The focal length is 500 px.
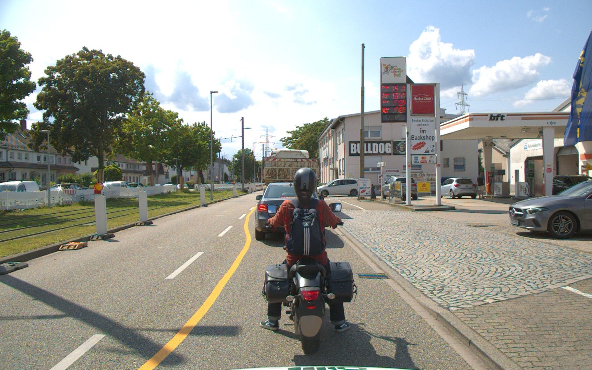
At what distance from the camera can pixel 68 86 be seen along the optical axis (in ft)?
125

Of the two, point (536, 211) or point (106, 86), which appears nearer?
point (536, 211)

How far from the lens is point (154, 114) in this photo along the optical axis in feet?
189

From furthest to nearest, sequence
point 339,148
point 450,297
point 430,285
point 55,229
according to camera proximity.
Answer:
point 339,148, point 55,229, point 430,285, point 450,297

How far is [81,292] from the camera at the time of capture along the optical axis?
282 inches

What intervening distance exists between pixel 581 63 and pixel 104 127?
116ft

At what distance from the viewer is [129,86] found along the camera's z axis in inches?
1641

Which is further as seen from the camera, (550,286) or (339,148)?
(339,148)

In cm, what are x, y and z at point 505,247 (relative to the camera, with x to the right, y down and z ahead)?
(434, 132, 1054)

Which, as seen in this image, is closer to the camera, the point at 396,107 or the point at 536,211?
the point at 536,211

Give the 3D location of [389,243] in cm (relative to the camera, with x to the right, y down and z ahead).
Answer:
(215, 141, 1201)

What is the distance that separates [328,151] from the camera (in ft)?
224

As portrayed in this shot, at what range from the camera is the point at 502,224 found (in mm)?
15704

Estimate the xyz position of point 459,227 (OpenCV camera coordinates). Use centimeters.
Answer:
(475, 130, 1493)

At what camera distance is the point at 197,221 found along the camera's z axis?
63.2 feet

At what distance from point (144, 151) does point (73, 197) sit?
20.7 metres

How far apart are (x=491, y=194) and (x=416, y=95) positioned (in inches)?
609

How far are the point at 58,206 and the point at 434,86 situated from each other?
24063mm

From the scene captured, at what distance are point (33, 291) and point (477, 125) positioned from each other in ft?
85.1

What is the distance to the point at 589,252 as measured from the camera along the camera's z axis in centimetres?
938

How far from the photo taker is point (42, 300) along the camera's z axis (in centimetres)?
676

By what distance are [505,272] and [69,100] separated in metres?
37.7

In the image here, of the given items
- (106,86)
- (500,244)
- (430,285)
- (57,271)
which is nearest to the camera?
(430,285)
